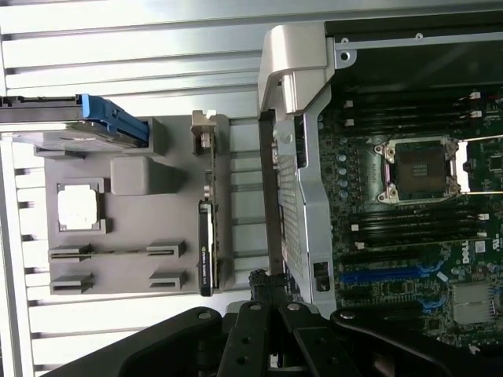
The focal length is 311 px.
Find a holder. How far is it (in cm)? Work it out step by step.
Location: (130, 177)
Edges: (149, 157), (150, 194)
Span in the image = sqrt((150 - 149)^2 + (194 - 157)^2) = 37 px
Actual span: about 2.8 cm
Depth = focal length * actual span / span in the image = 311 * 2.8 / 37 = 23.5 cm
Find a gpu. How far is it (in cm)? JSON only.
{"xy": [206, 249], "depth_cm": 29.1}
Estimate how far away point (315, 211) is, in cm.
20.3
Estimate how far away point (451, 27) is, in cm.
20.3
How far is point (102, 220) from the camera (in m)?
0.351
